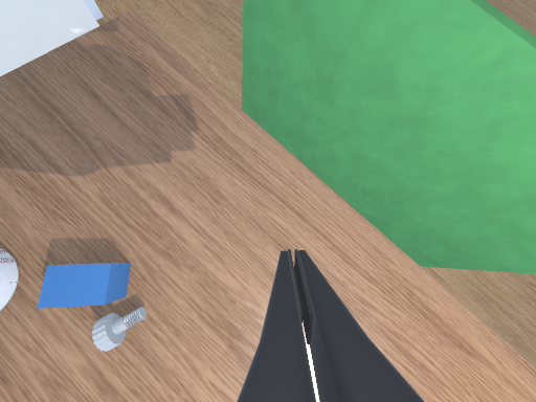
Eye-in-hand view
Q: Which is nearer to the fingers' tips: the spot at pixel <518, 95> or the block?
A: the block
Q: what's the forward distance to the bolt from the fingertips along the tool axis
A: 1.9 inches
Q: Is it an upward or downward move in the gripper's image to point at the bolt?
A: down
